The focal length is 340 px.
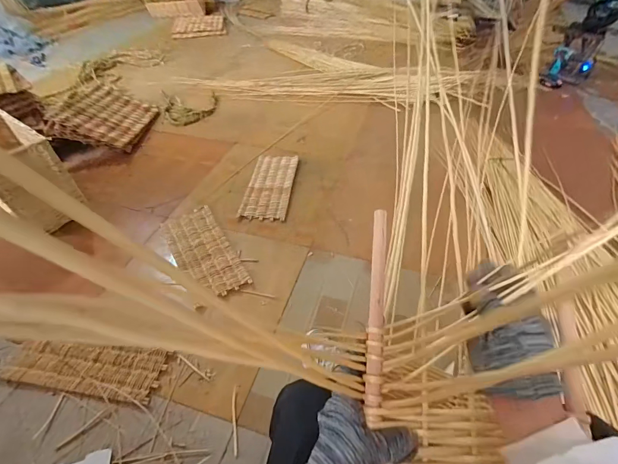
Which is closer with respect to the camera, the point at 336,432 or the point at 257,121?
the point at 336,432

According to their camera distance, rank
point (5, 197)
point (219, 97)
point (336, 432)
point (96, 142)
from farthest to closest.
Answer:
point (219, 97)
point (96, 142)
point (5, 197)
point (336, 432)

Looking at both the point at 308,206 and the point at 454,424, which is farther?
the point at 308,206

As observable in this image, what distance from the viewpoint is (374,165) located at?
167.7 cm

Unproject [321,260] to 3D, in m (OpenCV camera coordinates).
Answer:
(0.045, 0.102, 1.196)

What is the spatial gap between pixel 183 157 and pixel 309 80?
118.4cm

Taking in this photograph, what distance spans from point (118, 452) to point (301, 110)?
1832mm

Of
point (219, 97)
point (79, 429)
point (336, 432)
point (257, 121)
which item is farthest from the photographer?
point (219, 97)

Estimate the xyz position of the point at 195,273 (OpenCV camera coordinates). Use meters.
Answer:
(-0.394, 0.145, 1.172)

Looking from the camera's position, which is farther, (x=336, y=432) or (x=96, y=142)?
(x=96, y=142)

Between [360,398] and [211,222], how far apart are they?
3.722 feet

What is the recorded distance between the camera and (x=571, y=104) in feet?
7.040

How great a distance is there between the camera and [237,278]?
3.730 ft

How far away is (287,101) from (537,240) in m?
1.646

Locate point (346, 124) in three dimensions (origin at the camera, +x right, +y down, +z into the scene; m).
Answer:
(0.210, -0.610, 1.913)

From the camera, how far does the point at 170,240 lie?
127.8cm

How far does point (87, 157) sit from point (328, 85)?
1550 mm

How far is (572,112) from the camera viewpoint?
208.2 centimetres

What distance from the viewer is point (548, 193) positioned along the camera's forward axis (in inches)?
53.36

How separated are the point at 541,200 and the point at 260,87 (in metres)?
1.857

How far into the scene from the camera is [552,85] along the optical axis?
2.278 metres

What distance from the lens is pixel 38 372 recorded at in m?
0.950

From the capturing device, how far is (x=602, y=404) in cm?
77.9
